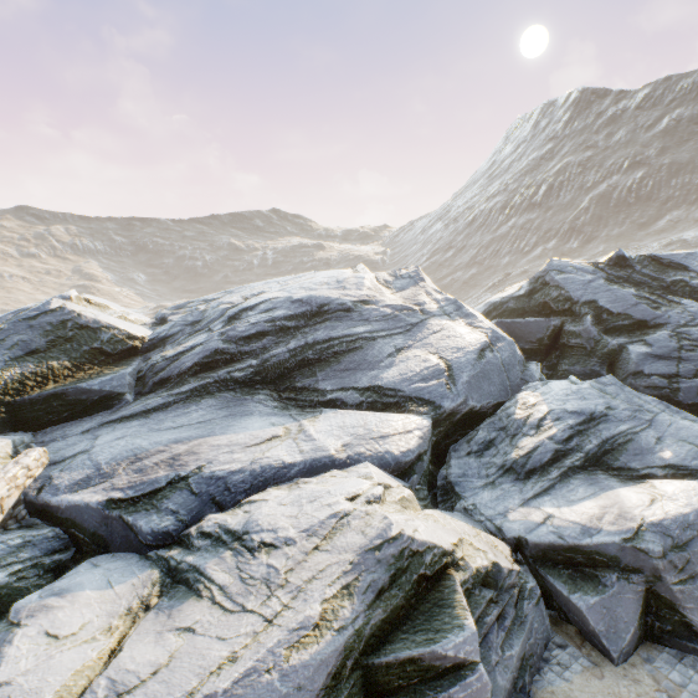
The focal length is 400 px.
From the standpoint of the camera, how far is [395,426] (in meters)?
9.77

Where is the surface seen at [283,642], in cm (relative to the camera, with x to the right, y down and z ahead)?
(-72, 326, 441)

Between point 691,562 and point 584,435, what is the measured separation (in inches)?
137

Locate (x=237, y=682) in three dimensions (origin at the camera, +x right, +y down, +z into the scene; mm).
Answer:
(-1139, 3440, 4107)

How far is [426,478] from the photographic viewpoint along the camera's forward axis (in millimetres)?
10025

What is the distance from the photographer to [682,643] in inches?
276

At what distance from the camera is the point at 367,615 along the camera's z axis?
485cm

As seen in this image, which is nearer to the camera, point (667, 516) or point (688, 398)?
point (667, 516)

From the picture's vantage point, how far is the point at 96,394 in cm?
1312

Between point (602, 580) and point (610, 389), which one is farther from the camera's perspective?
point (610, 389)

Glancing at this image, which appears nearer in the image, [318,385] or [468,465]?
[468,465]

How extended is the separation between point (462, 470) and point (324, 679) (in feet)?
23.4

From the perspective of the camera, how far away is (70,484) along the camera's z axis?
9.28 meters

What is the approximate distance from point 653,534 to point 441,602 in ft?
15.8

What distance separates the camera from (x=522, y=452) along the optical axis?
10.1m

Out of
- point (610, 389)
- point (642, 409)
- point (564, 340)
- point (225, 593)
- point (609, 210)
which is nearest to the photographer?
point (225, 593)

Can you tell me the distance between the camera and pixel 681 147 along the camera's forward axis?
68693mm

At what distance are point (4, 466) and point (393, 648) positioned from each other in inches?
390

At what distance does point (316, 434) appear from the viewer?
9.95m

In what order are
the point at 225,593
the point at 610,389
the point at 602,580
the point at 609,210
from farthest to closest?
the point at 609,210 > the point at 610,389 > the point at 602,580 > the point at 225,593

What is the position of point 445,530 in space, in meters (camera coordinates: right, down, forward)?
(1.66, 3.13, 6.73)

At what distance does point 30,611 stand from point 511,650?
7.76 m

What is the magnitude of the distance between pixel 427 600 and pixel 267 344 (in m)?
10.2
